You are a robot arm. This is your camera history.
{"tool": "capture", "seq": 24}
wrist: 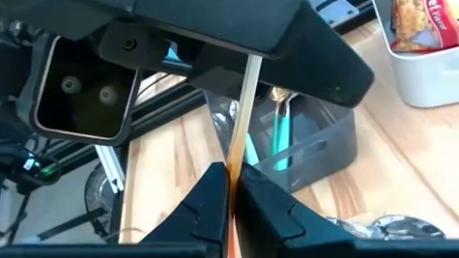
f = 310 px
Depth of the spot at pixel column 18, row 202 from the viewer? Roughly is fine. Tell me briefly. The depth is 2321 mm.
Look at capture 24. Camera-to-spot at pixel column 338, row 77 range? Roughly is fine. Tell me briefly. Estimated at 88 mm.
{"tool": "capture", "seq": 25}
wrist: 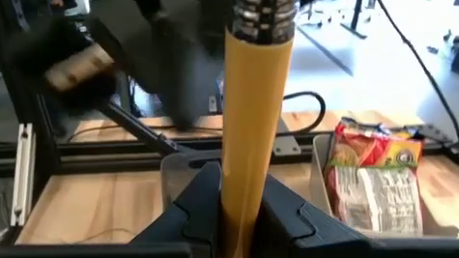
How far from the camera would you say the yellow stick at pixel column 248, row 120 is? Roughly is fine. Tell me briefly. Roughly 57 mm.
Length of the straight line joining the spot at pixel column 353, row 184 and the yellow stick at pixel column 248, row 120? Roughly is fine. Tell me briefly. Close to 386 mm.
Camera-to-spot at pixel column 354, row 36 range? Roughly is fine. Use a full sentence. The spot at pixel column 354, row 36 sits about 4298 mm away.
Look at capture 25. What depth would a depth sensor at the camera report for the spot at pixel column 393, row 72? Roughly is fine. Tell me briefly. Roughly 3249 mm.
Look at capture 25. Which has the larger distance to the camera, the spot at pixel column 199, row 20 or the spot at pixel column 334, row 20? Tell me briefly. It's the spot at pixel column 334, row 20.
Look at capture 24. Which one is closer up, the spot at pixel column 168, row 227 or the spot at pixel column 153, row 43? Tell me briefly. Looks like the spot at pixel column 168, row 227.
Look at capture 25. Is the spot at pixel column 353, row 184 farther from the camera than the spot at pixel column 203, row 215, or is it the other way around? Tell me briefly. The spot at pixel column 353, row 184 is more distant.
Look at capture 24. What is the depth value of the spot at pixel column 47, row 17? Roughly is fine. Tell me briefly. About 83 mm.
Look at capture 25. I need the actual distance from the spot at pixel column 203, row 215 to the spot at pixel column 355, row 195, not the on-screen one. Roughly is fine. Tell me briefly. About 372 mm, straight-line.
